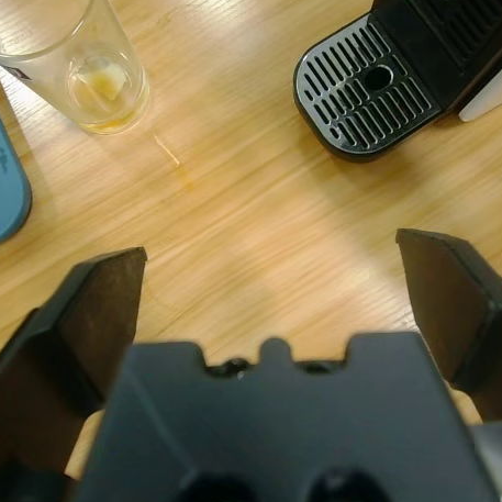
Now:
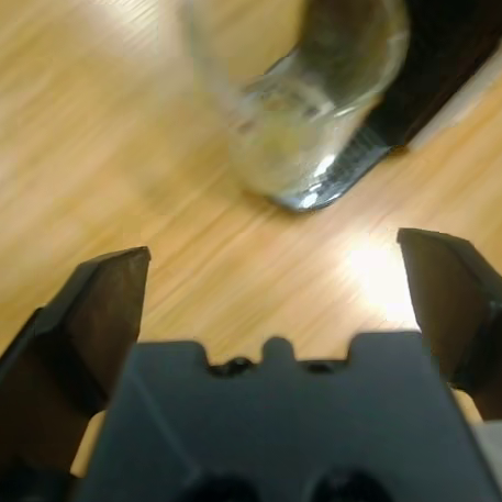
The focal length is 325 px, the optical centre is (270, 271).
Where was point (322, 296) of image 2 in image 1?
[356, 240]
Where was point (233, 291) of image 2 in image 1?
[278, 223]
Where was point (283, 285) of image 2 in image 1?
[323, 224]
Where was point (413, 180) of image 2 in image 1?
[460, 149]
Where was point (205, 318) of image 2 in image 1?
[251, 241]
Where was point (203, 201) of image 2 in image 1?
[265, 141]
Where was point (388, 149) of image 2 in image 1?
[439, 112]
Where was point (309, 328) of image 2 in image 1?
[339, 266]
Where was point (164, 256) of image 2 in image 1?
[224, 183]
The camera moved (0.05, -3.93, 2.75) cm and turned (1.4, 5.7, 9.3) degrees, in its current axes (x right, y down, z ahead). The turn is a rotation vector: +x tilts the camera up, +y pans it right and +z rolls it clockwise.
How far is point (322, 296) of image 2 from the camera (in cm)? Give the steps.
Same point in image 1: (356, 240)
Lens distortion: small
Corrected for the turn = (356, 240) rotated by (-1.4, -5.7, -9.3) degrees = (317, 238)
Disparity in y = 238 - 296 = -58 px
Pixels from centre = 238 - 271 = -33 px
Depth = (focal length * move down - pixels from centre * move ahead) / disparity = (325 * (-3.93) - (-33) * 2.75) / (-58) = (-1277.25 - (-90.75)) / (-58) = -1186.5 / (-58) = 20.5 cm
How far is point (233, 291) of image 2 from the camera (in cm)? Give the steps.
Same point in image 1: (278, 223)
Lens distortion: small
Corrected for the turn = (278, 223) rotated by (-1.4, -5.7, -9.3) degrees = (239, 233)
Disparity in y = 233 - 291 = -58 px
Pixels from centre = 233 - 271 = -38 px
Depth = (focal length * move down - pixels from centre * move ahead) / disparity = (325 * (-3.93) - (-38) * 2.75) / (-58) = (-1277.25 - (-104.5)) / (-58) = -1172.75 / (-58) = 20.2 cm
